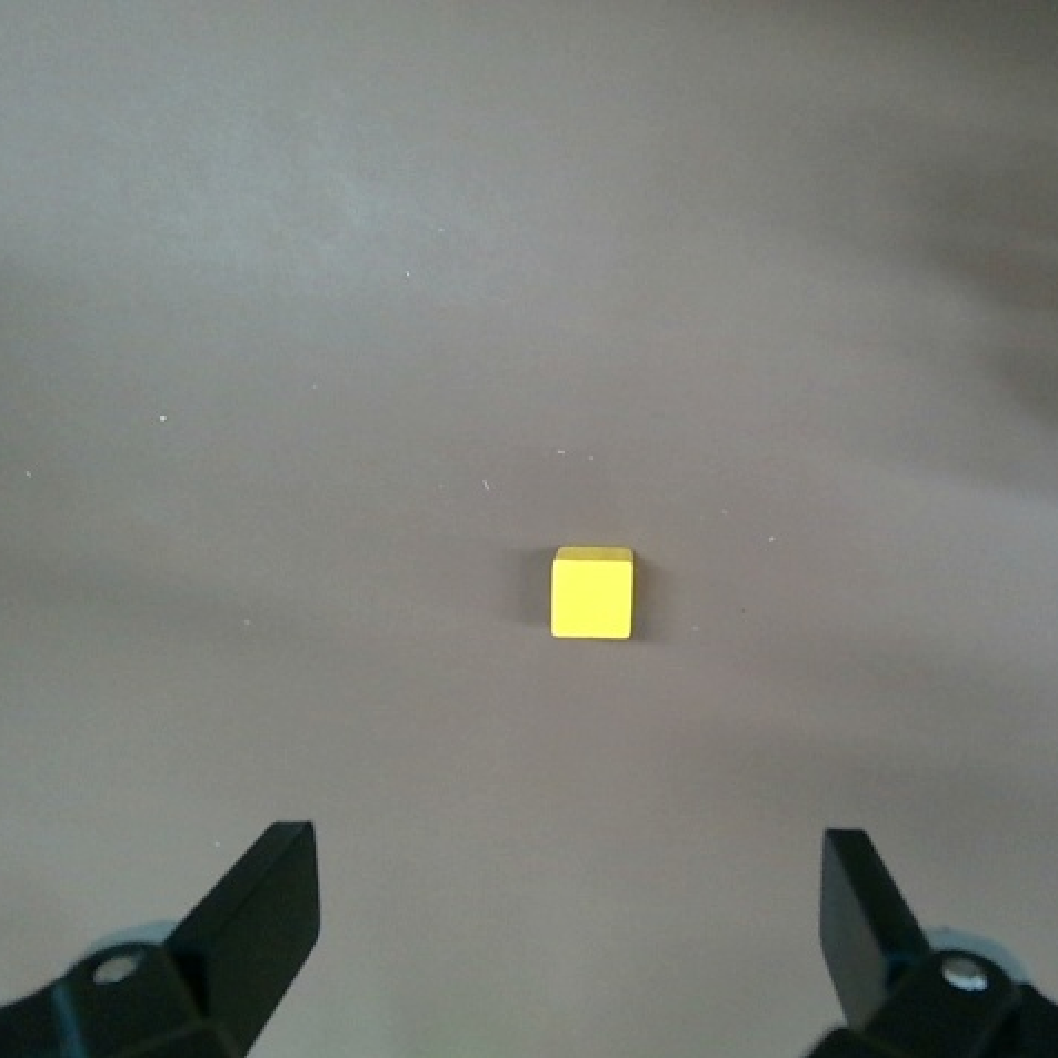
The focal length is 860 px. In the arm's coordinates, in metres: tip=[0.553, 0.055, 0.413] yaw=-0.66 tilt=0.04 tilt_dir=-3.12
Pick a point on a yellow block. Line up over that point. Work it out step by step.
Yellow block: at (592, 579)
Going straight down, the gripper lands at: (630, 539)
Offset right in the picture ≈ -0.022 m
Offset up in the picture ≈ -0.017 m
Picture right, in the arm's axes = (cos(yaw), sin(yaw)) = (cos(-0.66), sin(-0.66)) = (0.790, -0.613)
Picture up, in the arm's axes = (-sin(yaw), cos(yaw)) = (0.613, 0.790)
Move = offset right × picture right + offset up × picture up = -0.022 × (0.790, -0.613) + (-0.017) × (0.613, 0.790) = (-0.028, 0.000) m
Goal = tip + move = (0.553, 0.055) + (-0.028, 0.000) = (0.525, 0.055) m
Length of the move = √((-0.028)² + 0.000²) = 0.028 m
Lined up already (within 0.02 m)? 0.028 ≥ 0.02, so no
